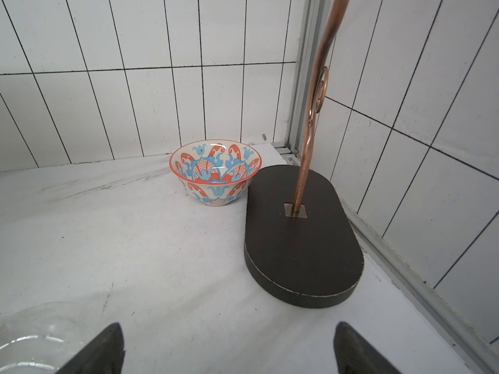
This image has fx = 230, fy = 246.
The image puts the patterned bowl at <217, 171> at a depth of 36.7 centimeters.
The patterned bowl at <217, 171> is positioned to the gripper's left.
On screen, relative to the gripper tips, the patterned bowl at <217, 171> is higher.
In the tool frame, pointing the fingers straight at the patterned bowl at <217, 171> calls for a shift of 2.4 centimeters left and 3.3 centimeters down.
